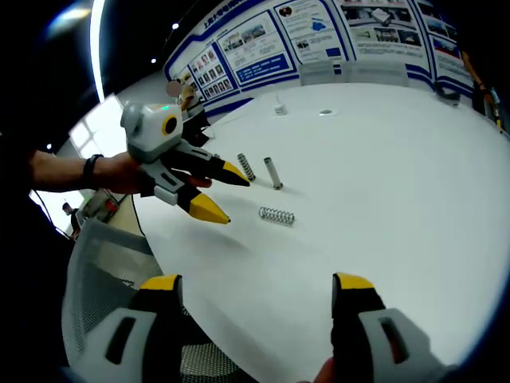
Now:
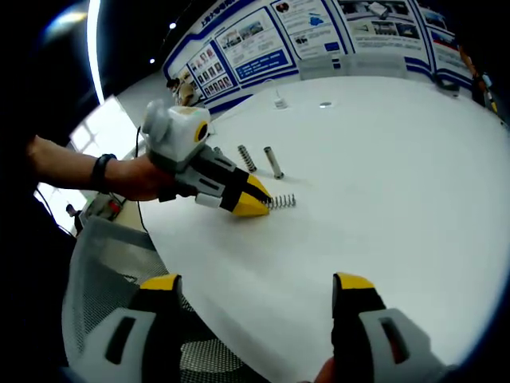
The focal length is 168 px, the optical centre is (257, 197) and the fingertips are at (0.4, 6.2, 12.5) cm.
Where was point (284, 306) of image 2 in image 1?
[281, 310]
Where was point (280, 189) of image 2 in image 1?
[279, 198]
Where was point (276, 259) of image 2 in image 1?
[275, 266]
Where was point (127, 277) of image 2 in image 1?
[125, 281]
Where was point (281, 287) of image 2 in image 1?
[279, 291]
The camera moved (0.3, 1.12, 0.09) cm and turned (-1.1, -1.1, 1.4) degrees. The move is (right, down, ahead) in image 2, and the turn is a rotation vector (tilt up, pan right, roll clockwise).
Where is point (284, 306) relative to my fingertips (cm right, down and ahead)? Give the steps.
Match in image 1: (281, 310)
Lens distortion: too large to triangulate
Depth ≈ 13.8 cm
Right of the camera ≈ 2.7 cm
Down from the camera ≈ 10.7 cm
Offset = (right, down, depth) − fingertips = (2.7, 10.7, 13.8) − (0.4, 6.2, 12.5) = (2.3, 4.5, 1.3) cm
Between the fingers? no
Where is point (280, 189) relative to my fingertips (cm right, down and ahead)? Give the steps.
Match in image 1: (279, 198)
Lens distortion: small
Corrected for the turn = (279, 198) rotated by (1.1, 1.1, -1.4) degrees = (282, 194)
Disparity in y = 194 − 189 = 5 px, too small to triangulate
Depth ≈ 25.8 cm
Right of the camera = (x − centre x) × depth ÷ focal length = (280 − 257) × 25.8 ÷ 168 = 3.5 cm
Down from the camera = (y − centre y) × depth ÷ focal length = (189 − 197) × 25.8 ÷ 168 = -1.2 cm
Offset = (right, down, depth) − fingertips = (3.5, -1.2, 25.8) − (0.4, 6.2, 12.5) = (3.1, -7.4, 13.3) cm
Between the fingers? no
